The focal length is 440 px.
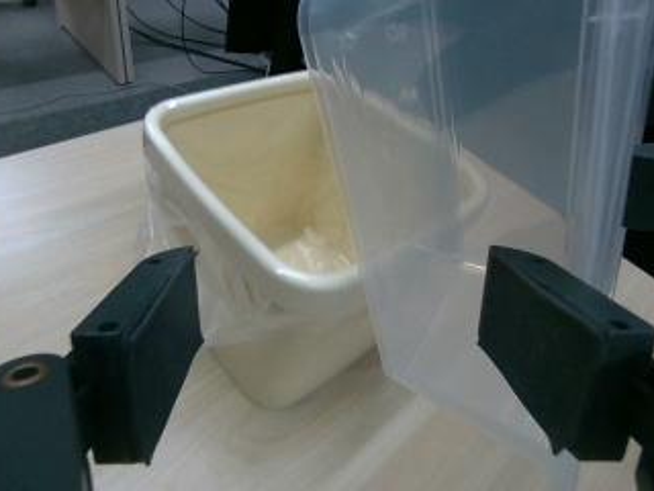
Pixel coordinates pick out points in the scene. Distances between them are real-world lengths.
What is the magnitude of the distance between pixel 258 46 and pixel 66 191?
1.44 metres

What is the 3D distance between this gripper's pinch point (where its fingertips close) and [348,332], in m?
0.17

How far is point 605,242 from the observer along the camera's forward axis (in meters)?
0.10

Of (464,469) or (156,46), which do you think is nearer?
(464,469)

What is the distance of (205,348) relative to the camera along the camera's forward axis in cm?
31.5

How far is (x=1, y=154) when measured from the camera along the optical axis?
1301 mm

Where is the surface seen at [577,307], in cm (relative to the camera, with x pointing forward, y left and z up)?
(7.4, -4.1, -1.0)

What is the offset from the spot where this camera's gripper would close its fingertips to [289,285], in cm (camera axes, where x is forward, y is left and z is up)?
(6.9, 2.1, -1.0)

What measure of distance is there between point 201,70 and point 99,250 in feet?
5.64

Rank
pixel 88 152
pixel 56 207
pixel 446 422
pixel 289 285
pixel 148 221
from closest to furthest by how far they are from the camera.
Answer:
pixel 289 285, pixel 148 221, pixel 446 422, pixel 56 207, pixel 88 152

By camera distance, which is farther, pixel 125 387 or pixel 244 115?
pixel 244 115

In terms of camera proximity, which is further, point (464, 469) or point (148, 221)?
point (464, 469)

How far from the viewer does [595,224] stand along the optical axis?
9.4 centimetres

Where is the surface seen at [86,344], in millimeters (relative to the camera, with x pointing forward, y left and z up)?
(64, 36, -15)

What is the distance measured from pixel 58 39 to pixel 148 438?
7.396ft

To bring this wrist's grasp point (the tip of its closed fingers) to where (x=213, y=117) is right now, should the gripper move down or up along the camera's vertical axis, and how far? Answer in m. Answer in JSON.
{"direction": "up", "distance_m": 0.087}

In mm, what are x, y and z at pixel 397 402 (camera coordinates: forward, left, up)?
(322, -50, -113)

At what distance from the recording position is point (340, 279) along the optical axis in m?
0.18

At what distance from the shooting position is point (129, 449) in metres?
0.07

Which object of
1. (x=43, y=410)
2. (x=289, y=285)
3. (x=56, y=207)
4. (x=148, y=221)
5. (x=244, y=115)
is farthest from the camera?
(x=56, y=207)

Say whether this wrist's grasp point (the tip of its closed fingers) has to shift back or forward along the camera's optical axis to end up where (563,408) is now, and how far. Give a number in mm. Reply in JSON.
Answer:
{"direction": "back", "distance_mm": 36}

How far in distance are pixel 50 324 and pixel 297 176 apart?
0.21 meters

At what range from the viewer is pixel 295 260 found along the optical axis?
38.3 cm

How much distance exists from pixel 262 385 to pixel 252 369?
1.6 cm

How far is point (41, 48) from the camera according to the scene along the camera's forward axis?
1.74 metres

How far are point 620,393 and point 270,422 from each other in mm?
254

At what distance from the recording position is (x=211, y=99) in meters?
0.27
